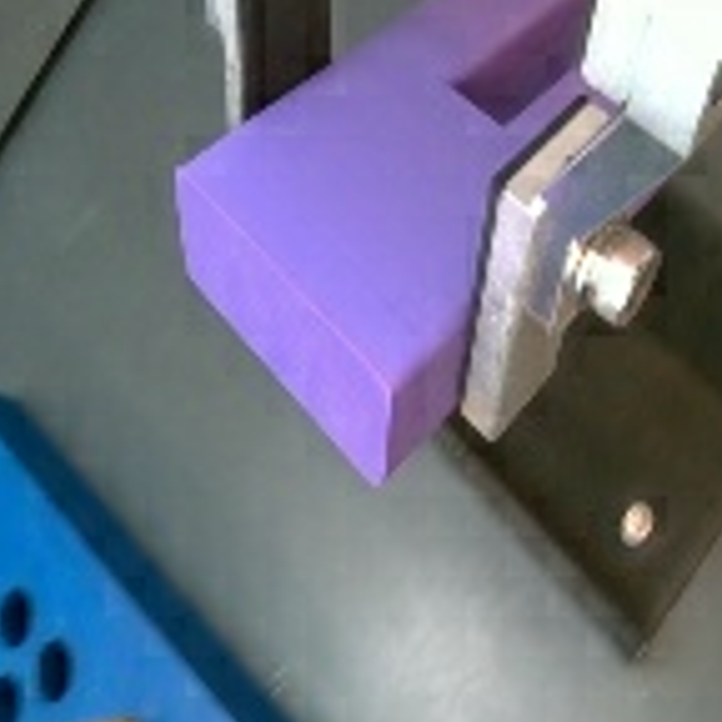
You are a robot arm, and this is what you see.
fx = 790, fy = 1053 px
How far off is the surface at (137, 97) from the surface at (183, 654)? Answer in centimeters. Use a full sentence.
The distance from the surface at (183, 654) to the surface at (137, 97) is 22.7 cm.
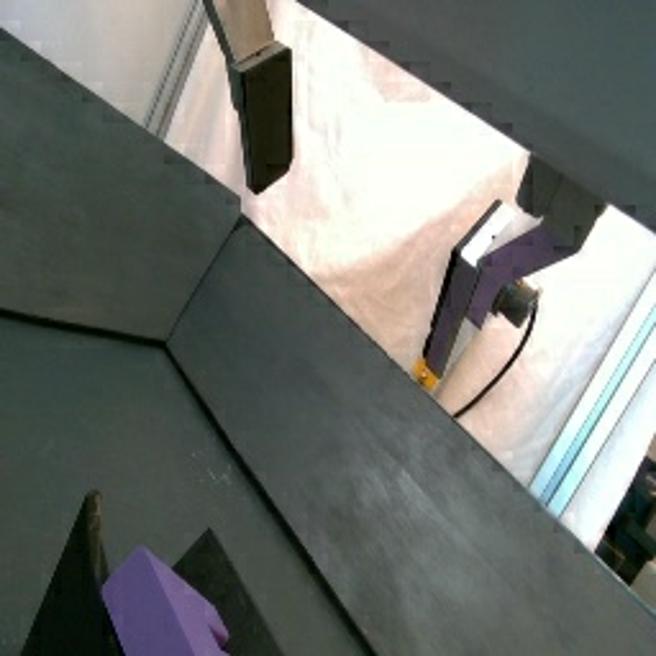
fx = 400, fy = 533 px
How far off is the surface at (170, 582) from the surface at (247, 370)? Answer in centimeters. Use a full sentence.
The distance from the surface at (247, 370) to the surface at (170, 582) is 31.7 cm.
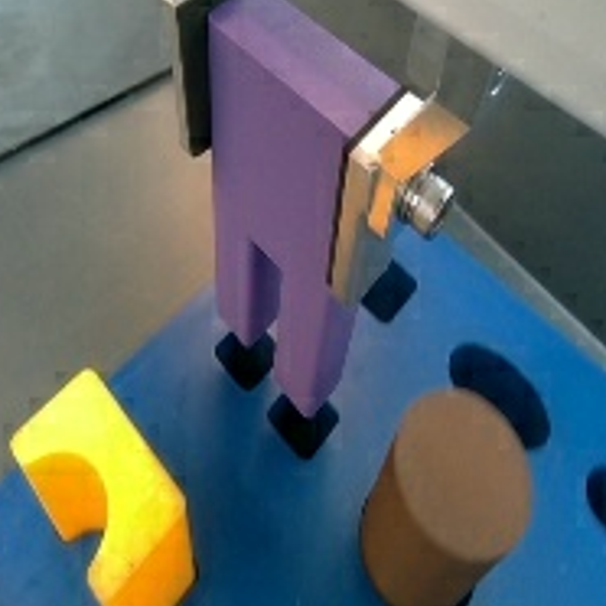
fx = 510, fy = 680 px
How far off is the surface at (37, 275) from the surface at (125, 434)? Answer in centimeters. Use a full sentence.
The distance from the surface at (125, 434) to the surface at (37, 275) is 18.3 cm.
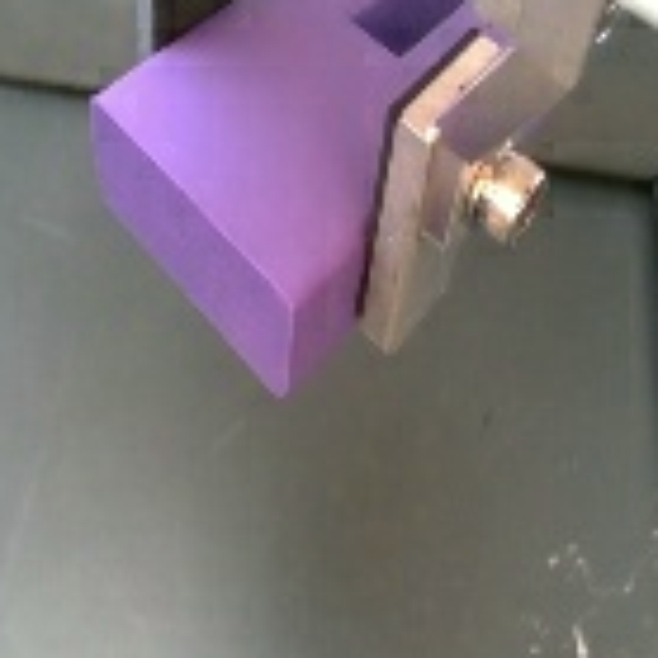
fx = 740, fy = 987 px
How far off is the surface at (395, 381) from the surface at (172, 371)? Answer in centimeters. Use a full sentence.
The distance from the surface at (172, 371) to the surface at (395, 381) is 9.4 cm.
